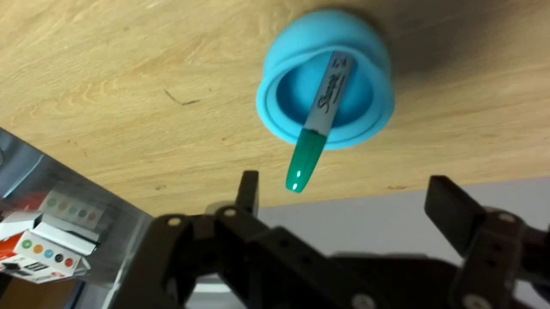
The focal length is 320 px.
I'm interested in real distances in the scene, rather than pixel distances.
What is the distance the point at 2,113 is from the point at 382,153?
500mm

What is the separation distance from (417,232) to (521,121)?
0.704 feet

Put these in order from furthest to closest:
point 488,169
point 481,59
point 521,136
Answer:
point 488,169 → point 521,136 → point 481,59

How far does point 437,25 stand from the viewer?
25.3cm

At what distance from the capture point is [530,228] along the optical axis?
117 mm

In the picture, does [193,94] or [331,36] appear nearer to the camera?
[331,36]

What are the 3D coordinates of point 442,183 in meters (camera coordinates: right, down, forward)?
(0.077, 0.013, 0.147)

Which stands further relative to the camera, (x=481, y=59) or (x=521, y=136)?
(x=521, y=136)

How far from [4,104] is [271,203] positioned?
393 mm

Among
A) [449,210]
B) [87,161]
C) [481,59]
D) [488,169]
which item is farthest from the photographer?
[87,161]

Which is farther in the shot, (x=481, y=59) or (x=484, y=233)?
(x=481, y=59)

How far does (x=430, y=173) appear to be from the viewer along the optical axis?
421mm

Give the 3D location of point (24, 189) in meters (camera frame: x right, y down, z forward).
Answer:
(-0.619, 0.082, 0.773)

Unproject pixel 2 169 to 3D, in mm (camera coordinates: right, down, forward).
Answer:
(-573, 29, 658)

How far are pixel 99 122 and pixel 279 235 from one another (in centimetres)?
40.0

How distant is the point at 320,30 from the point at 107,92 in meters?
0.269

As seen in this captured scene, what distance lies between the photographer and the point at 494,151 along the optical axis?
369 mm

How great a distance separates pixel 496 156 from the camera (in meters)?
0.374

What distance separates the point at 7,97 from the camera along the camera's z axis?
1.281ft

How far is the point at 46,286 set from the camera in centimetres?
135.7

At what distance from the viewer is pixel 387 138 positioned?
37.4 centimetres

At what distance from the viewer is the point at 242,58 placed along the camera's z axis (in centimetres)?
30.1

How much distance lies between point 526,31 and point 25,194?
1027 millimetres
